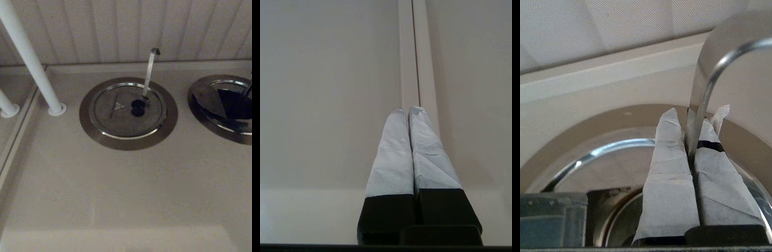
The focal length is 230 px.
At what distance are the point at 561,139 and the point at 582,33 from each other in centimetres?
11.4

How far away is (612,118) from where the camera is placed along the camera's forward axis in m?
0.26

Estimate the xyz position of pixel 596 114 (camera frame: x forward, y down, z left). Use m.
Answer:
(0.264, -0.014, 0.056)

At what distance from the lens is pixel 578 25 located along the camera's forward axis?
0.764 feet

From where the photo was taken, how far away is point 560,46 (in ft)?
0.82

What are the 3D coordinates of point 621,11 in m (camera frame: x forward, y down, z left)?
(0.225, -0.113, 0.024)

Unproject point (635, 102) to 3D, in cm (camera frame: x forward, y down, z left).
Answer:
(26.2, -2.7, 1.1)

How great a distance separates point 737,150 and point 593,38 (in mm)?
192

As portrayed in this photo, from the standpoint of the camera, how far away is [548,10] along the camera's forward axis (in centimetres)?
21.6

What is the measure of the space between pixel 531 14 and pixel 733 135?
227mm

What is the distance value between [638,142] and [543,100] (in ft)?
0.44

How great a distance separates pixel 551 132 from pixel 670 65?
156 millimetres

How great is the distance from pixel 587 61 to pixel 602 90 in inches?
1.44

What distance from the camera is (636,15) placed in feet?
0.76

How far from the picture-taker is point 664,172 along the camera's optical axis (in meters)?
0.08

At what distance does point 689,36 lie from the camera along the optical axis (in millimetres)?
251

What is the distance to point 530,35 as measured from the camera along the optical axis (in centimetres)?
23.6

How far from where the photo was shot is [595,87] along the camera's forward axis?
27.8cm
